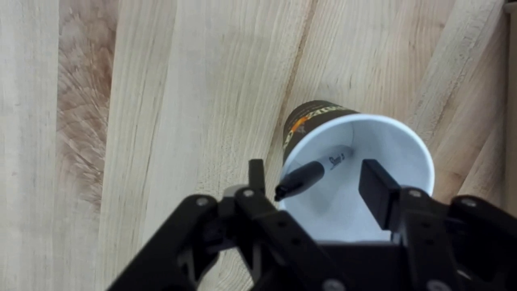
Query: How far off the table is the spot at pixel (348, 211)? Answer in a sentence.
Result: Its height is 6.9 centimeters.
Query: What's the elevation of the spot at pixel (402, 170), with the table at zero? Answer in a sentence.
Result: Its height is 8.7 centimeters.
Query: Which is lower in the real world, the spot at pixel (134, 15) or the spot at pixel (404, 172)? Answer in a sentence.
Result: The spot at pixel (134, 15) is lower.
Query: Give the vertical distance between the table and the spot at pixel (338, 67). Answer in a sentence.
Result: Its height is 0.0 centimeters.
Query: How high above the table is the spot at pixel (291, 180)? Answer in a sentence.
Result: Its height is 11.4 centimeters.
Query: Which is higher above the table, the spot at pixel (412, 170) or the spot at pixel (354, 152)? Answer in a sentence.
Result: It's the spot at pixel (412, 170).
